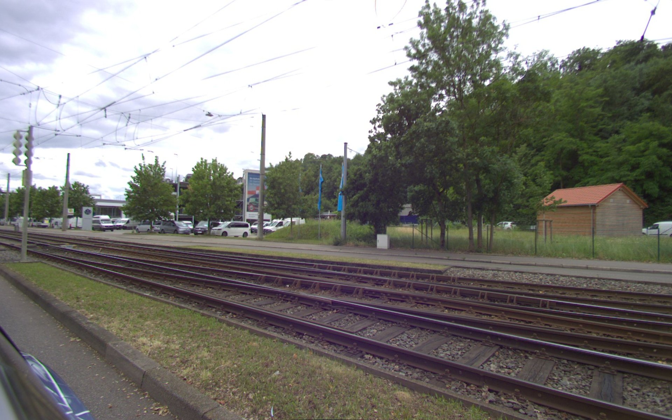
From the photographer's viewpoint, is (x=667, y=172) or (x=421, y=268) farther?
(x=667, y=172)

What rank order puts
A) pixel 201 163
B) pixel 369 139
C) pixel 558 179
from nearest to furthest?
pixel 369 139
pixel 201 163
pixel 558 179

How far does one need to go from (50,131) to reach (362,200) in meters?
18.3

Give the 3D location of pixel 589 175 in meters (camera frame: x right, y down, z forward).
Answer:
(35.56, -4.47, 47.90)

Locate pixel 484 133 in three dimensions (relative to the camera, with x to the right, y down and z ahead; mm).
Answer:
(9041, -4290, 20541)

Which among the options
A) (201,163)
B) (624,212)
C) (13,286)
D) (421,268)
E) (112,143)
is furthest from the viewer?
(201,163)

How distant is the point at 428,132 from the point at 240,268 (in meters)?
11.1

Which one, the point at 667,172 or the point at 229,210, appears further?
the point at 667,172

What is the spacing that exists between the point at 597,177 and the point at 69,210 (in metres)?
73.7

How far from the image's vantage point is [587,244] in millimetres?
19556

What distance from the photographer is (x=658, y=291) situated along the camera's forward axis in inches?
341

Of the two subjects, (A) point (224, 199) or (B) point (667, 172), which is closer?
(A) point (224, 199)

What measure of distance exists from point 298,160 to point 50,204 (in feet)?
189

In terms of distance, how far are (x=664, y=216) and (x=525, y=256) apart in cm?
3588

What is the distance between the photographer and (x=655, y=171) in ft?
133

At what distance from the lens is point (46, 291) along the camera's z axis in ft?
21.4

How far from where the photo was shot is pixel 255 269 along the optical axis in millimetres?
12267

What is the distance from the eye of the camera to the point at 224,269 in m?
11.9

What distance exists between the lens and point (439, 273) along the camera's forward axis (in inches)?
443

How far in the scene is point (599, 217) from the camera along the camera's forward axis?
2884 centimetres

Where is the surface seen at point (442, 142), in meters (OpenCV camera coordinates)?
(6.83, -3.91, 21.26)

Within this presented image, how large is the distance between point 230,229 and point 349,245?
2100 cm

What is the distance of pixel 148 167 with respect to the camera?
4486 centimetres
